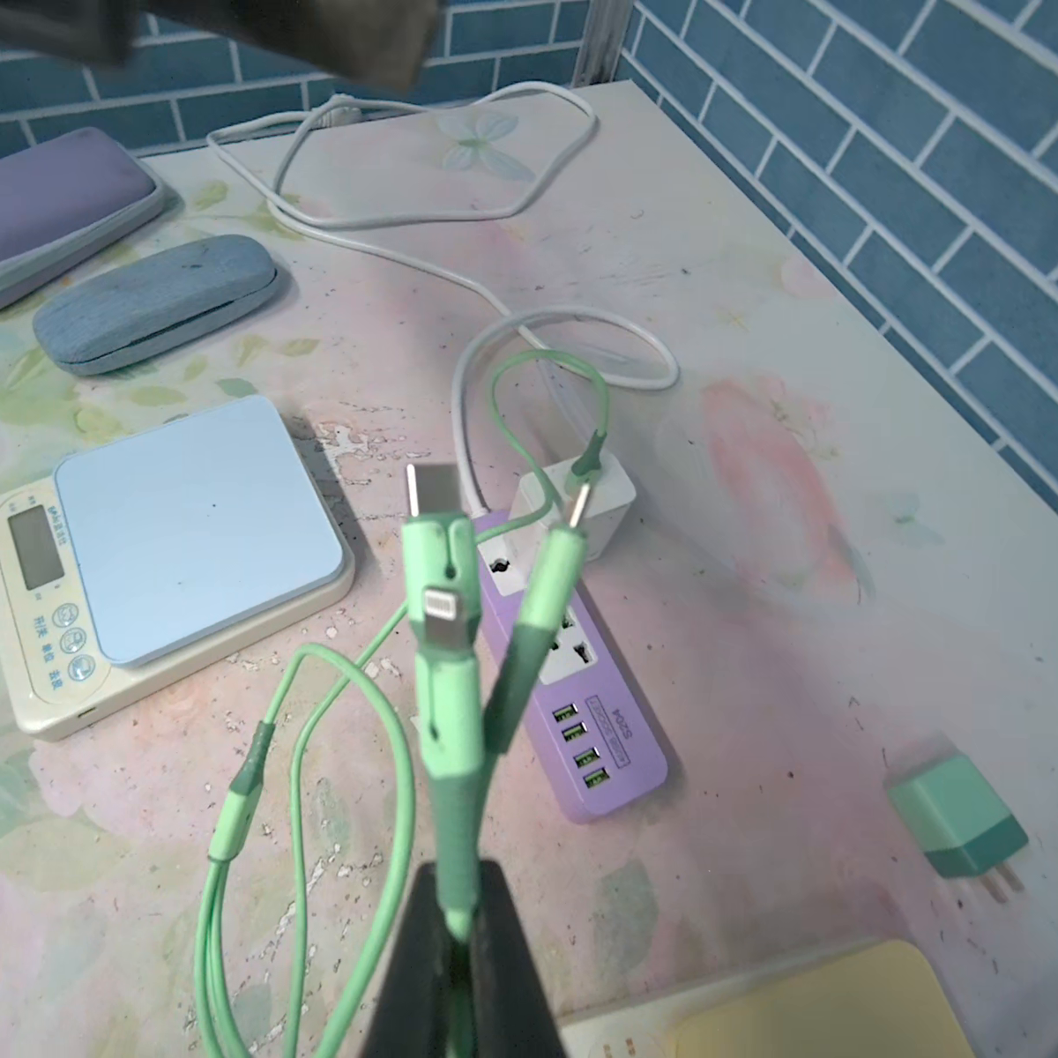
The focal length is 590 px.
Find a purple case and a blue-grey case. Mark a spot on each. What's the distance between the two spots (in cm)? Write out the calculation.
Purple case: pixel (9, 222), depth ≈ 41.2 cm
Blue-grey case: pixel (167, 299), depth ≈ 39.4 cm
Difference across the image ≈ 13.2 cm
Depth difference = 41.2 − 39.4 = 1.8 cm
Total distance = √(difference across the image² + depth difference²) = √(13.2² + 1.8²) = 13.3 cm
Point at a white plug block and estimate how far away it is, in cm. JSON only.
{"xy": [614, 490], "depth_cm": 29.7}
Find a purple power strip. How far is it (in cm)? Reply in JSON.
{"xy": [603, 765], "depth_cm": 29.0}
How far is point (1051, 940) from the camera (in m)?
0.305
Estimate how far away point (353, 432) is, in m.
0.405
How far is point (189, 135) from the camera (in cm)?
57.1
